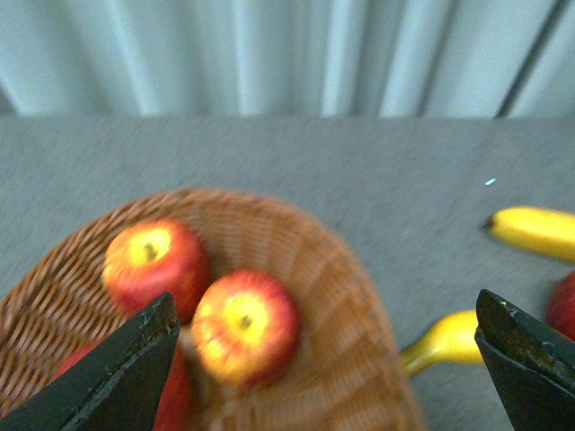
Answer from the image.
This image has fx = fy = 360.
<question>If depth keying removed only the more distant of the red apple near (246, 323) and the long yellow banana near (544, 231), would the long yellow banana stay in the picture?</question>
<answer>no</answer>
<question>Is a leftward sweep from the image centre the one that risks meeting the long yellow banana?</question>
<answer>no</answer>
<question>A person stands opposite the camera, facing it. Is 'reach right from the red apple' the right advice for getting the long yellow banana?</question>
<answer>no</answer>
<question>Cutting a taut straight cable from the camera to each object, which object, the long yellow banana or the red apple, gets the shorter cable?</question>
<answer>the red apple</answer>
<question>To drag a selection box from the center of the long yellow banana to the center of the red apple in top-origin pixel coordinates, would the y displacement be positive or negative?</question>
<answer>positive</answer>
